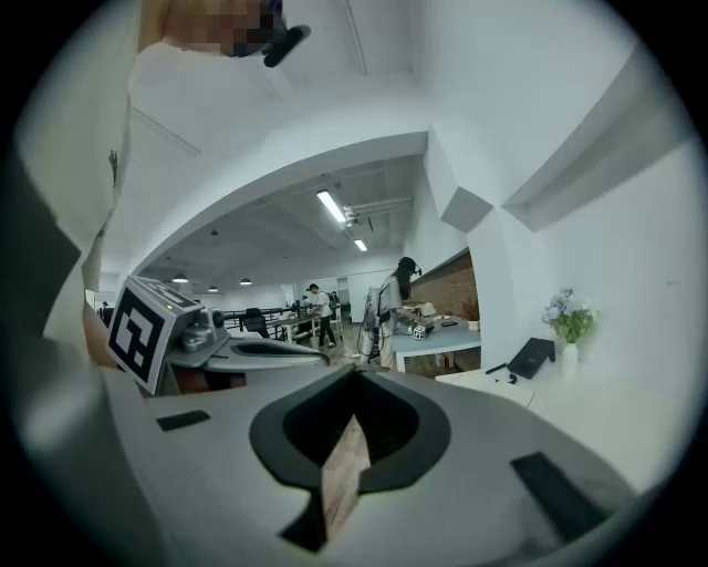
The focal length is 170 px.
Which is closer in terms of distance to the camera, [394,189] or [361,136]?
[361,136]

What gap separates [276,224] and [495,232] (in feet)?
12.310

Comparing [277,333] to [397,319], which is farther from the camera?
[277,333]

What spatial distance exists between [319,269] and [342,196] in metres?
2.082

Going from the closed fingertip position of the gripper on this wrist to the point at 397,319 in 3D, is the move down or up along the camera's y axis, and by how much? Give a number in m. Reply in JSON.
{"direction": "down", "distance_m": 0.320}

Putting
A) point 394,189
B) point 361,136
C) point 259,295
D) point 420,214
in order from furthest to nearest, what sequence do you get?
point 259,295 → point 394,189 → point 420,214 → point 361,136

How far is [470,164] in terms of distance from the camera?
2.133ft

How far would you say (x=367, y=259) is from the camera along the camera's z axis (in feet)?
14.156

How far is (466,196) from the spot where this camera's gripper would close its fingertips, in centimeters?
94.3

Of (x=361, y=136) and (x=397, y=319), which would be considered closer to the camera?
(x=361, y=136)

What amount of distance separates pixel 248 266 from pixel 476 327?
5469mm

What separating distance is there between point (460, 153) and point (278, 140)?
1.370 meters

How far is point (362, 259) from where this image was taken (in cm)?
432.8

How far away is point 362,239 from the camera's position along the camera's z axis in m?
4.319

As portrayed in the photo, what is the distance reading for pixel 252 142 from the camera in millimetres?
1150

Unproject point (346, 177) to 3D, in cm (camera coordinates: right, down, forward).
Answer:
(-14.9, -166.1, 241.3)

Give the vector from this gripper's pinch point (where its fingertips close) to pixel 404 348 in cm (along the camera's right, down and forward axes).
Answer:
(35.8, 43.3, 103.1)

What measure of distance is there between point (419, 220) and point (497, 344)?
7.447ft

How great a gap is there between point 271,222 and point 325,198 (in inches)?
57.48

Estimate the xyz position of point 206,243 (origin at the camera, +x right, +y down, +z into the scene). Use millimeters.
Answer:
(-3760, -964, 3294)

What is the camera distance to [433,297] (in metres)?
2.970

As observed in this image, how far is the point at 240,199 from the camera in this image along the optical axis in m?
1.261

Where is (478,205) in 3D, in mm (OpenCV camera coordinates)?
(619, -385, 688)

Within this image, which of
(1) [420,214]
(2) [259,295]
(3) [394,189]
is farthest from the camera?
(2) [259,295]

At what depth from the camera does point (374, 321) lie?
160.7 cm

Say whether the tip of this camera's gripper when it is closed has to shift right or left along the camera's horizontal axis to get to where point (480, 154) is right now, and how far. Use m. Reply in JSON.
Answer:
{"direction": "right", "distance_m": 0.643}

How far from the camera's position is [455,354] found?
6.309ft
